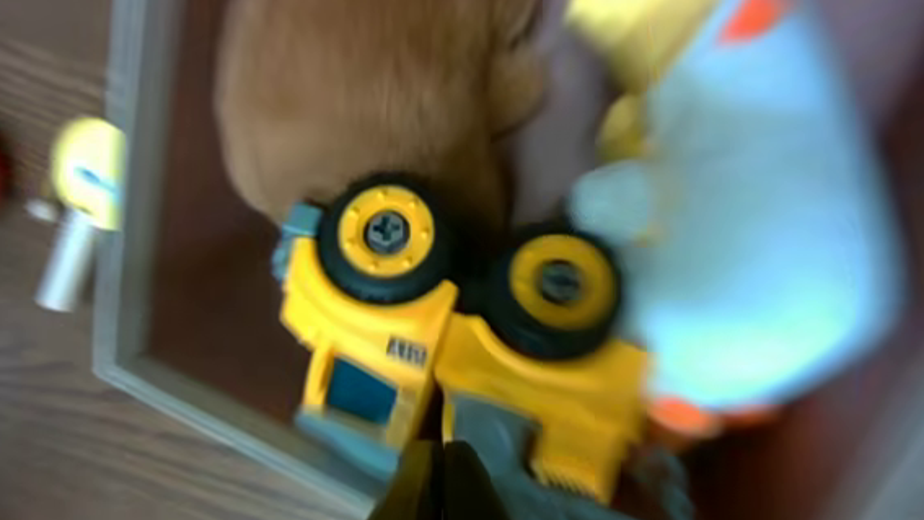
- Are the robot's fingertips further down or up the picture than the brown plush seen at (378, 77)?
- In the picture, the robot's fingertips appear further down.
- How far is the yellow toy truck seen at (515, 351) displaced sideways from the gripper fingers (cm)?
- Roughly 1.9 centimeters right.
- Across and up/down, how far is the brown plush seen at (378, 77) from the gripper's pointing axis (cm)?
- Shift 1.4 centimeters left and 6.2 centimeters up.
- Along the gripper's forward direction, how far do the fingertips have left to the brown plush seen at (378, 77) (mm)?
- 70 millimeters more.
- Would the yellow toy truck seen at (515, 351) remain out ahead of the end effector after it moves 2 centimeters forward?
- yep
